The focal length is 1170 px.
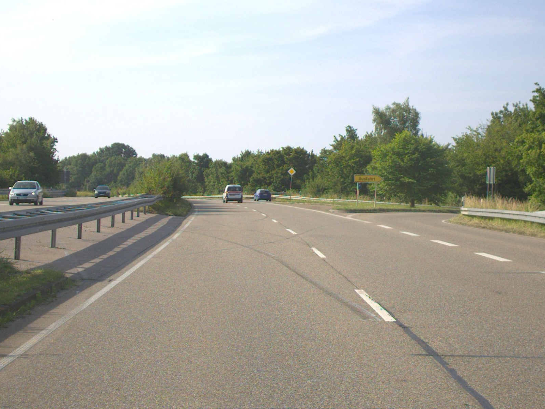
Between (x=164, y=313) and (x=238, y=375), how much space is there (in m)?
4.64

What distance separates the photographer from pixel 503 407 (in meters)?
8.10

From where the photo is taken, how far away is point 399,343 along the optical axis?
1116 cm

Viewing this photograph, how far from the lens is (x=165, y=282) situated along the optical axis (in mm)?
18142

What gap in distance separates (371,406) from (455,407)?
0.58 m

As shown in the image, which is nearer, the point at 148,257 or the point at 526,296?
the point at 526,296

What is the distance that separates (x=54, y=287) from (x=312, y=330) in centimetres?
491

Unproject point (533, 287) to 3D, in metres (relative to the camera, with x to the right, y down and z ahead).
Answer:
(3.92, 1.24, 17.49)

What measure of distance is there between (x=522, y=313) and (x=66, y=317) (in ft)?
17.6

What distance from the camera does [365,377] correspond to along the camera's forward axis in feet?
30.4

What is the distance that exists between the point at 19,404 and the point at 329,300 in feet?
25.1

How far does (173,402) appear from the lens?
8275 mm

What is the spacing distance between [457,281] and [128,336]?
794 cm

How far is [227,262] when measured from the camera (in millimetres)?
22671

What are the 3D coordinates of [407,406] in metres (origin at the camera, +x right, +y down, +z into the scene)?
(0.93, 1.38, 8.05)

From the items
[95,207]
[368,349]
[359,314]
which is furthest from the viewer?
[95,207]

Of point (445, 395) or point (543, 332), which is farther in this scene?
point (543, 332)

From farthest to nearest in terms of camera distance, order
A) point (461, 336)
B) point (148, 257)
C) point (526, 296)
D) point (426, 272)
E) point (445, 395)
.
point (148, 257), point (426, 272), point (526, 296), point (461, 336), point (445, 395)

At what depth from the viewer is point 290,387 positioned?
28.8 ft

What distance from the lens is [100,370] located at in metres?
9.51

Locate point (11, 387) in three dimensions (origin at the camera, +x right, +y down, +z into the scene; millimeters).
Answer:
(-1971, 1369, 8824)

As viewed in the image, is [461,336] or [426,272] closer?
[461,336]

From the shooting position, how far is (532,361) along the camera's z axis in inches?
399
